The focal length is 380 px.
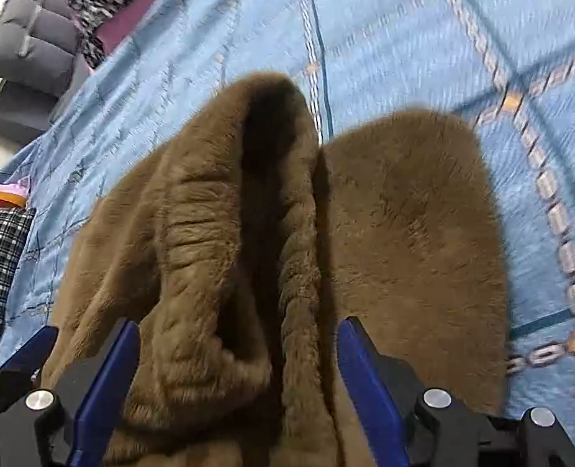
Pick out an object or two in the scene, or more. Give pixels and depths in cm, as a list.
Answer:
- ribbed elastic waistband (295, 219): 16.8 cm
- pants (364, 256): 17.2 cm

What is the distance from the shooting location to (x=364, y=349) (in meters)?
0.101

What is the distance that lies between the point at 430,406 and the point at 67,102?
1559 mm

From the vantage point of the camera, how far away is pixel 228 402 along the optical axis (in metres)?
0.131

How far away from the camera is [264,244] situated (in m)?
0.170

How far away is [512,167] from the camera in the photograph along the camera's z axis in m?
0.162

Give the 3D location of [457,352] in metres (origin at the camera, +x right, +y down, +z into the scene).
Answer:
(0.068, 0.046, 0.134)

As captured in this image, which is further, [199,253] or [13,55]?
[13,55]

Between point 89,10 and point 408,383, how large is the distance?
132.2 centimetres

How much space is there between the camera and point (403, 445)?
67 millimetres

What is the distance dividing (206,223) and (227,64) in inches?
12.97

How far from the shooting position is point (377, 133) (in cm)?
17.2

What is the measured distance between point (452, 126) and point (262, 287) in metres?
0.112

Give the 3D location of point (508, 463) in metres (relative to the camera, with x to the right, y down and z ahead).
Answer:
(0.052, 0.051, 0.064)

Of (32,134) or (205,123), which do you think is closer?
(205,123)

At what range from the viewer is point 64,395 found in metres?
0.074

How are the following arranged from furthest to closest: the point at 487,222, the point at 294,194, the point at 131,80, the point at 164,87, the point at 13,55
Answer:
1. the point at 13,55
2. the point at 131,80
3. the point at 164,87
4. the point at 294,194
5. the point at 487,222

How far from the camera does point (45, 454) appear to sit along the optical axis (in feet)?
0.174
